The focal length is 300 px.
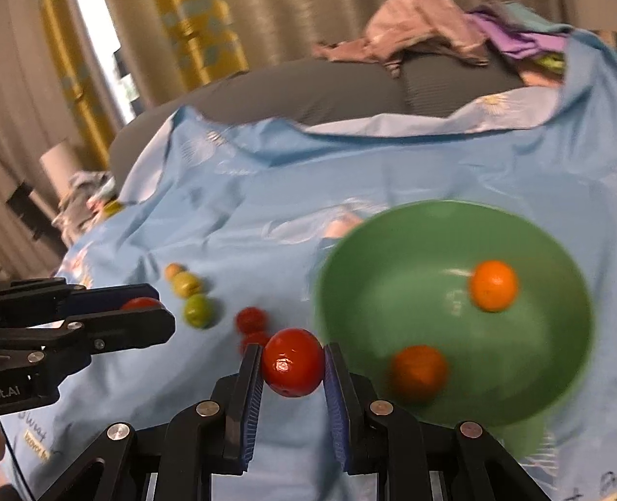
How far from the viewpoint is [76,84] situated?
31.79 inches

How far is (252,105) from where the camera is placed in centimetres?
56.7

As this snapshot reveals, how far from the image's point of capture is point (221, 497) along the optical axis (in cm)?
15.1

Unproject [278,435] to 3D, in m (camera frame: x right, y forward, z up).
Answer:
(-0.019, 0.173, -0.124)

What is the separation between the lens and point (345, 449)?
2.59 inches

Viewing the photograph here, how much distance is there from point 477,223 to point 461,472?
0.785 ft

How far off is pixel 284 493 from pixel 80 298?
0.165 metres

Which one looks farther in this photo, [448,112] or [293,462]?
[448,112]

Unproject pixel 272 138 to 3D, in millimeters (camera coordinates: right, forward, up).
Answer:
(-68, 557, 220)

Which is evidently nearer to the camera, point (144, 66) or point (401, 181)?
point (401, 181)

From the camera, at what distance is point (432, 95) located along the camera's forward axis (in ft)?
1.640

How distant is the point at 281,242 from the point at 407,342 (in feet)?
0.622

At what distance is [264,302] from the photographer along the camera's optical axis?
0.313m

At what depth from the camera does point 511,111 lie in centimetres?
40.9

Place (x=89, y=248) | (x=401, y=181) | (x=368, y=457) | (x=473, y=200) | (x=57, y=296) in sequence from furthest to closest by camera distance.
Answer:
1. (x=89, y=248)
2. (x=401, y=181)
3. (x=473, y=200)
4. (x=57, y=296)
5. (x=368, y=457)

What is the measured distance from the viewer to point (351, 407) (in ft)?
0.252

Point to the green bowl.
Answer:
(552, 252)

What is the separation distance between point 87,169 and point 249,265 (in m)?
1.220
